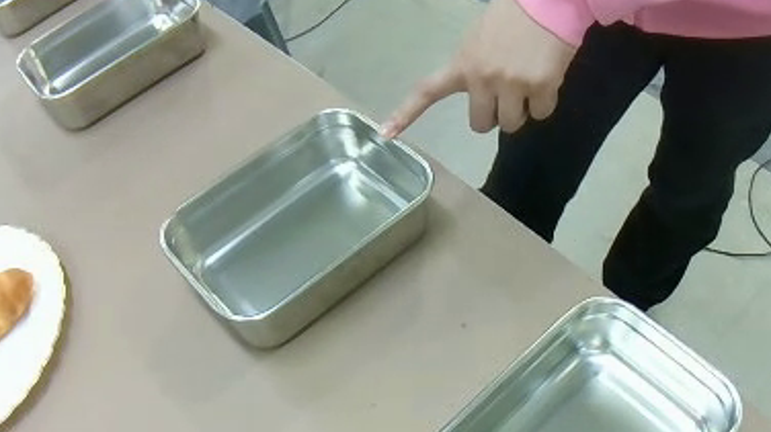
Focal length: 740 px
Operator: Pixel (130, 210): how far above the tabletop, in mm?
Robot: 0 mm
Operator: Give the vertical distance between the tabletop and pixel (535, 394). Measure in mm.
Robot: 16 mm
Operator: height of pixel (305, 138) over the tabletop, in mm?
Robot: 43 mm
